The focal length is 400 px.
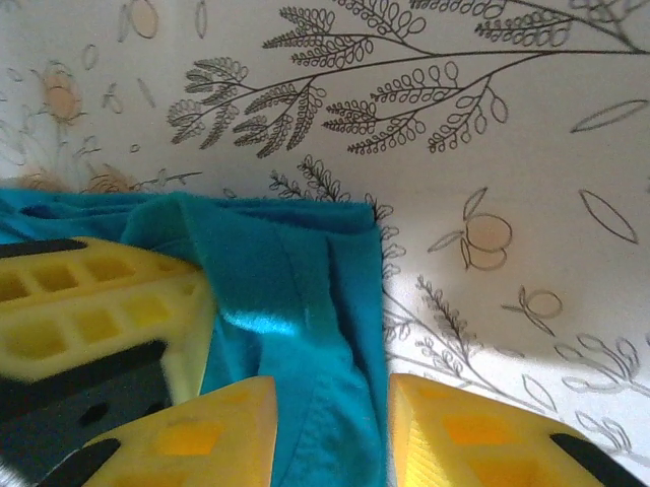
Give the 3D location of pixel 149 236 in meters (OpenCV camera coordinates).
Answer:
(-0.053, -0.002, 0.118)

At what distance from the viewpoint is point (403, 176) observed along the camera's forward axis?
8.8cm

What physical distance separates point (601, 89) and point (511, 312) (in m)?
0.049

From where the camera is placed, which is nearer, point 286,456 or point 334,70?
point 334,70

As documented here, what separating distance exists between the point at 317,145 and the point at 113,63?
0.217 ft

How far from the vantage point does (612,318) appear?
0.267 feet

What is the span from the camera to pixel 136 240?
119mm

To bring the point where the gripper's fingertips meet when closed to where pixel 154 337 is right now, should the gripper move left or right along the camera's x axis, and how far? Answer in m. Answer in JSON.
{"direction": "left", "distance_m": 0.041}

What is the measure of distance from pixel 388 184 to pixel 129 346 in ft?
0.222

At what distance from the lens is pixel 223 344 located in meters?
0.117

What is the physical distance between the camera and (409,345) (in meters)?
0.107

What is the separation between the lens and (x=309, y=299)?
0.293 ft

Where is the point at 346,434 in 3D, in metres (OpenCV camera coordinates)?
(0.005, 0.055, 0.112)

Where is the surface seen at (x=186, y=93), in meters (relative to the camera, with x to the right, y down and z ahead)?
(-0.037, -0.039, 0.104)

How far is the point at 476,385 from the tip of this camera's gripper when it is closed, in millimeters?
39

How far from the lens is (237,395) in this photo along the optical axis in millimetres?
79

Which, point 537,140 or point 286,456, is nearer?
point 537,140

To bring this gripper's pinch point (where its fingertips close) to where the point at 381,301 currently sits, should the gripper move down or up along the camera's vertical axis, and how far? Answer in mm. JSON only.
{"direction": "up", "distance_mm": 21}

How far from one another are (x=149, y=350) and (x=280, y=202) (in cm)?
4.7

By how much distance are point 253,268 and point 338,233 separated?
2.2cm

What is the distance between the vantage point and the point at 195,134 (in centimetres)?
10.8

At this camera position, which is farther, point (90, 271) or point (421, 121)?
point (90, 271)

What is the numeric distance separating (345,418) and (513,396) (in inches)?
1.77

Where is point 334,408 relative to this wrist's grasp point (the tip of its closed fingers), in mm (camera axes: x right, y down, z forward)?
(1, 11, 17)

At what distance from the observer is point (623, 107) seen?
0.066m
